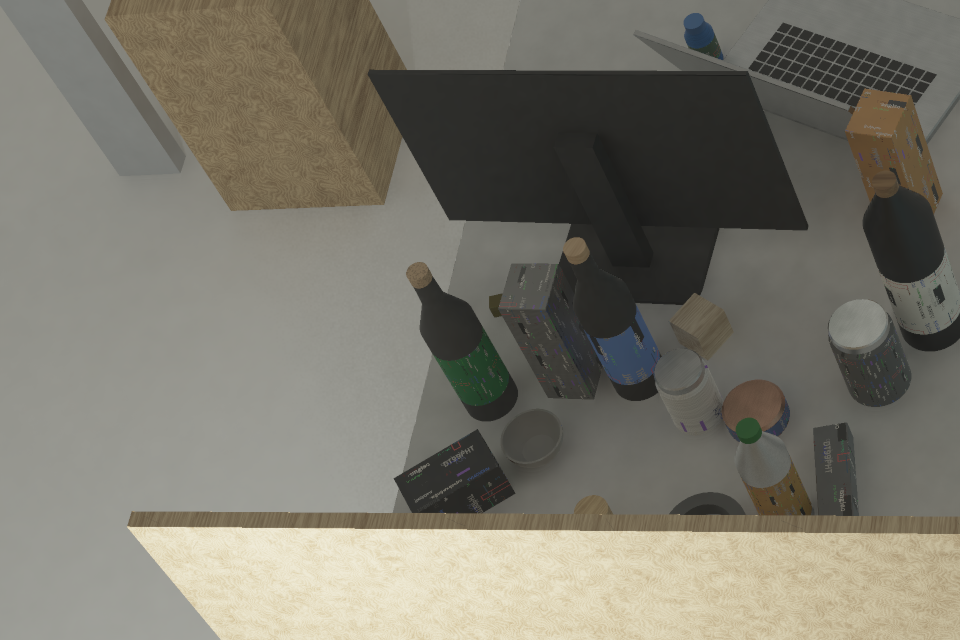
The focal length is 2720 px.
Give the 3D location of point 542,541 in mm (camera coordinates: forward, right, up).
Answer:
(2859, 66, -233)

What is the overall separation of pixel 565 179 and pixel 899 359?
20.82 inches

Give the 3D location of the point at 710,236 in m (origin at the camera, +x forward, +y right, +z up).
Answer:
(3.748, 0.318, 0.115)

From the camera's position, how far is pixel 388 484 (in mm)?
4814

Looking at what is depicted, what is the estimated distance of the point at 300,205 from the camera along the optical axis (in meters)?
5.258

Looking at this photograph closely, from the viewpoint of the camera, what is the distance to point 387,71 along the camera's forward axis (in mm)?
3583

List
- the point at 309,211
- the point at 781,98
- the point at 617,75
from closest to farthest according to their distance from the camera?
the point at 617,75, the point at 781,98, the point at 309,211

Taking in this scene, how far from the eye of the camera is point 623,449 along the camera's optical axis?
3603 millimetres

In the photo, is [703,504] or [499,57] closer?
[703,504]

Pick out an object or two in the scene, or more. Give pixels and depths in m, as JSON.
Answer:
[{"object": "jar", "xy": [869, 353], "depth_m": 3.414}, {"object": "laptop", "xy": [839, 59], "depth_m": 3.852}]

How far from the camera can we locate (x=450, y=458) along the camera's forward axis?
3597 mm

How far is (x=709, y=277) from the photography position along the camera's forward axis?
3.721 m

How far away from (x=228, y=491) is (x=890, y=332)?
71.40 inches

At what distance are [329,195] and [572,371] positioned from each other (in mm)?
1673

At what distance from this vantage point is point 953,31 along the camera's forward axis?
3813mm

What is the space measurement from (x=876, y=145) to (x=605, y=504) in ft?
1.905

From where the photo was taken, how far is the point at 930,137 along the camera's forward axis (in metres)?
3.726

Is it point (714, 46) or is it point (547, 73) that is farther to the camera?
point (714, 46)
